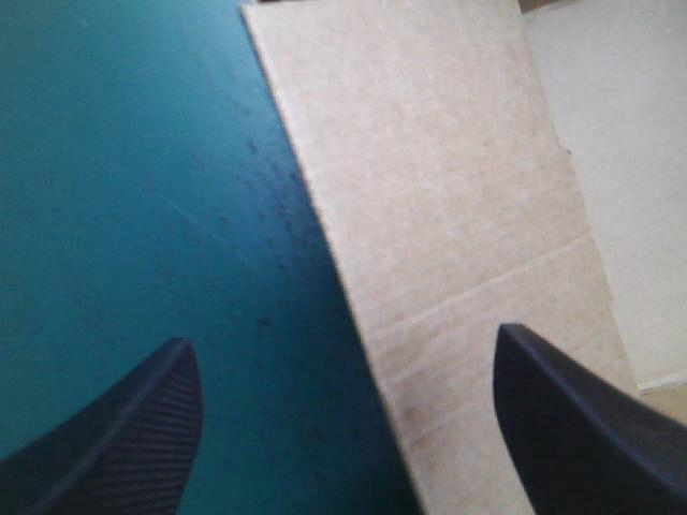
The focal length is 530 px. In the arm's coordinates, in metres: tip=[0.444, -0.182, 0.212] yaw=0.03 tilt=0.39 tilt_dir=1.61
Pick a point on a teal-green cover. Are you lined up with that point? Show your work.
Teal-green cover: pixel (130, 161)
Where the gripper would land: (344, 305)
Offset right in the picture ≈ -0.100 m
Offset up in the picture ≈ 0.072 m
Picture right, in the arm's axes = (cos(yaw), sin(yaw)) = (cos(0.03), sin(0.03)) = (1.000, 0.030)
Picture up, in the arm's axes = (-sin(yaw), cos(yaw)) = (-0.030, 1.000)
Move = offset right · picture right + offset up · picture up = -0.100 · (1.000, 0.030) + 0.072 · (-0.030, 1.000) = (-0.102, 0.069) m
New position = tip + move = (0.444, -0.182) + (-0.102, 0.069) = (0.342, -0.113) m
Length of the move = √((-0.102)² + 0.069²) = 0.123 m
Lined up (within 0.02 m)? 0.123 ≥ 0.02, so no
